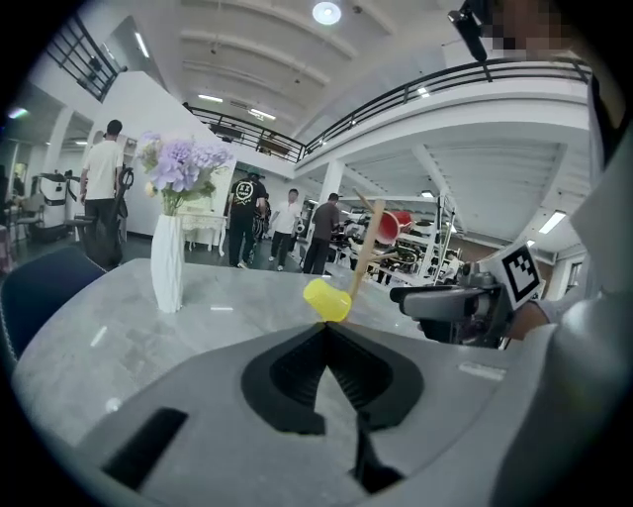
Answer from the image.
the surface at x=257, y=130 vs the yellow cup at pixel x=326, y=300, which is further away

The surface at x=257, y=130.

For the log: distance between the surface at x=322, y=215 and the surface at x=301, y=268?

Just about 1.39 m.

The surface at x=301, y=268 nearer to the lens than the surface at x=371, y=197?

no

